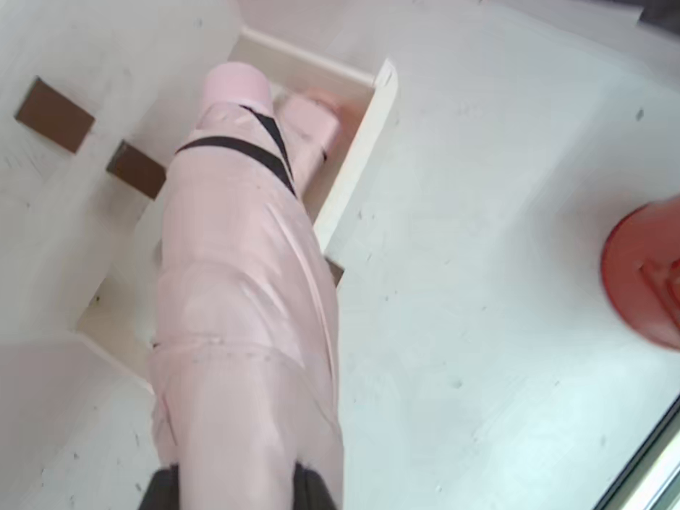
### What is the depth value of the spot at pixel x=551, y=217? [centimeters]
The spot at pixel x=551, y=217 sits about 37.9 cm away.

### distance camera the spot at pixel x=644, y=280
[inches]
Around 12.4 in.

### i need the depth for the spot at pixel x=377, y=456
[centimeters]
About 36.6 cm.

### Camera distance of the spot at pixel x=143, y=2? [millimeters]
About 224 mm.

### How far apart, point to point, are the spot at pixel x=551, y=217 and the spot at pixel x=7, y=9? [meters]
approx 0.351 m

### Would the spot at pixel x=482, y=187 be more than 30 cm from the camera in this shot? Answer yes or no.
yes

